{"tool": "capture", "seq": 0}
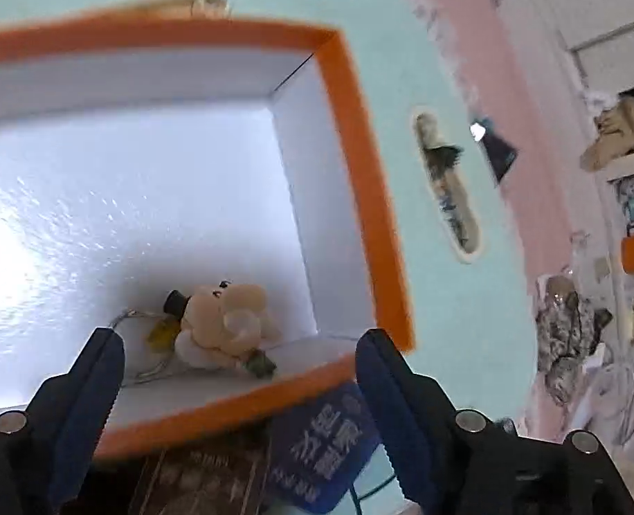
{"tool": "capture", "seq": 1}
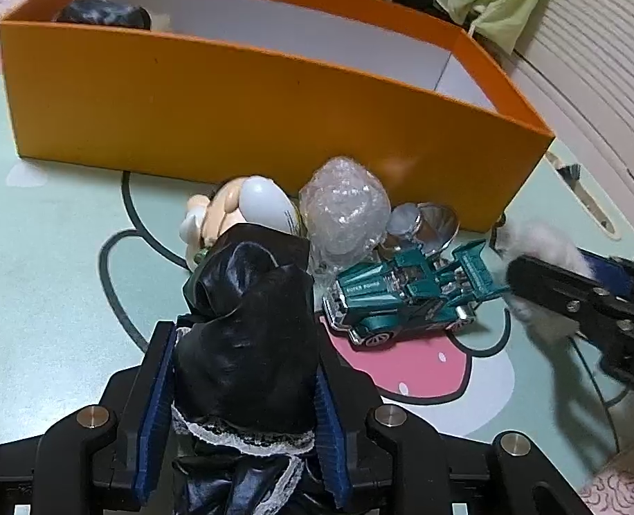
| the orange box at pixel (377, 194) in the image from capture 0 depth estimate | 18 cm |
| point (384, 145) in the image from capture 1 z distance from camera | 16 cm |
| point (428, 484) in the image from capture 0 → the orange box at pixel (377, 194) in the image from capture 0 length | 13 cm |
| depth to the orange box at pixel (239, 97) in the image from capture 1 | 14 cm |
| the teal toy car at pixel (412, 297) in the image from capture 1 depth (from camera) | 14 cm |
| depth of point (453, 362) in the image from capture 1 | 16 cm |
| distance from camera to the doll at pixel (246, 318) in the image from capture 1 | 9 cm |
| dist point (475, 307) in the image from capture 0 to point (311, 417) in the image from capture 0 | 17 cm |
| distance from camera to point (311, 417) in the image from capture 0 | 20 cm |
